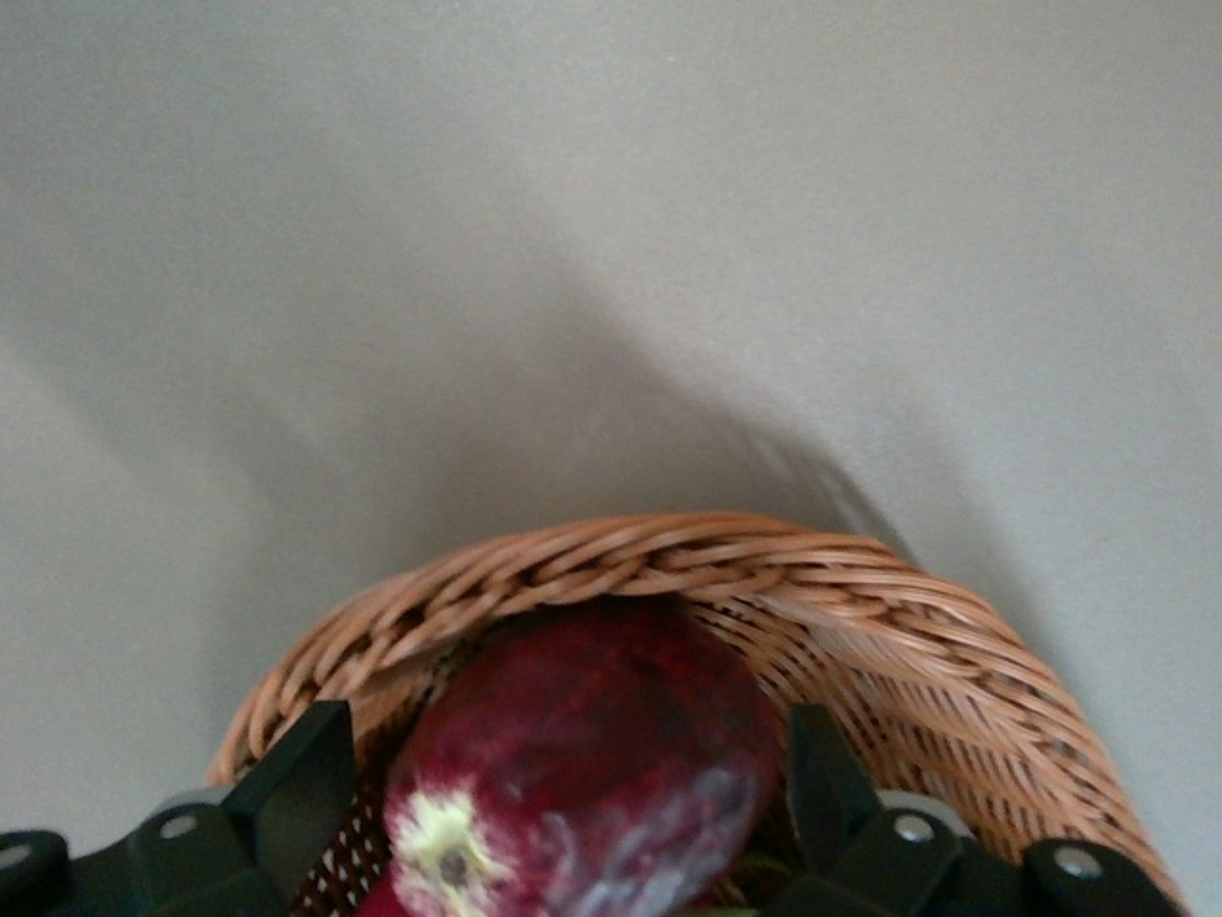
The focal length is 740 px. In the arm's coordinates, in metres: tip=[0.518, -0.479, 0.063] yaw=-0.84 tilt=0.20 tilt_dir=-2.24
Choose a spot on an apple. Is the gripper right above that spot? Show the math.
Apple: pixel (583, 765)
Spot straight below the gripper: (570, 746)
Error right in the image ≈ 0.003 m
Error up in the image ≈ 0.004 m
Image right, in the arm's axes = (cos(yaw), sin(yaw)) = (cos(-0.84), sin(-0.84)) = (0.667, -0.745)
Image up, in the arm's axes = (-sin(yaw), cos(yaw)) = (0.745, 0.667)
Move = error right * image right + error up * image up = 0.003 * (0.667, -0.745) + 0.004 * (0.745, 0.667) = (0.005, 0.000) m
Goal = tip + move = (0.518, -0.479) + (0.005, 0.000) = (0.523, -0.479) m
Length of the move = sqrt(0.005^2 + 0.000^2) = 0.005 m
Lined up (within 0.02 m)? 0.005 < 0.02, so yes
